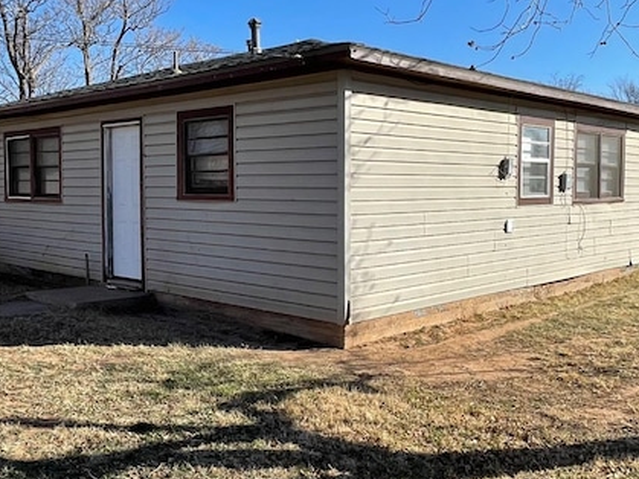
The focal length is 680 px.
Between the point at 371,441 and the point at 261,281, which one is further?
the point at 261,281

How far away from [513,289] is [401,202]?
8.73 ft

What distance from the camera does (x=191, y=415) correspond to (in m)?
4.36

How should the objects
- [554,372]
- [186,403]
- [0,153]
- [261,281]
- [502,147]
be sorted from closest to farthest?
[186,403] → [554,372] → [261,281] → [502,147] → [0,153]

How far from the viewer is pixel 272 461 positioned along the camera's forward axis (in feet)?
12.1

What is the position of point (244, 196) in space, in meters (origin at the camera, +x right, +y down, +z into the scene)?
(-0.80, -0.46, 7.19)

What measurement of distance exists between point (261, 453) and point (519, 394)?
89.3 inches

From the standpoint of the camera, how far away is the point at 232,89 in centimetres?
718

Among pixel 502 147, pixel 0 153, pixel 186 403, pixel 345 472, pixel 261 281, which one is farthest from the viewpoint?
pixel 0 153

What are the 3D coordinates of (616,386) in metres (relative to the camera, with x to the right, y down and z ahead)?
(2.26, 1.12, 5.45)

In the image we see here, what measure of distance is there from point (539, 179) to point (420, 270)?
3.03m

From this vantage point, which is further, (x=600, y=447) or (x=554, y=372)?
(x=554, y=372)

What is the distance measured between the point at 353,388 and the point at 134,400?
1.59 metres

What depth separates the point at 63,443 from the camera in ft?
12.5

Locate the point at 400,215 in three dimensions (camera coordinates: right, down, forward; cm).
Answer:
(82, -25, 710)

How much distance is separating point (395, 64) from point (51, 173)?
19.7 feet

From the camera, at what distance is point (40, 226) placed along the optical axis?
10044 millimetres

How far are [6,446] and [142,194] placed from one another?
195 inches

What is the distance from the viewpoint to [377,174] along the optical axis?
6.75 meters

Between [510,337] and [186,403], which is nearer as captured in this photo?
[186,403]

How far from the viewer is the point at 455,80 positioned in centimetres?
726

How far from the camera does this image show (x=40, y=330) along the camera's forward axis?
264 inches

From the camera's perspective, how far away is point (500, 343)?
6.99 meters
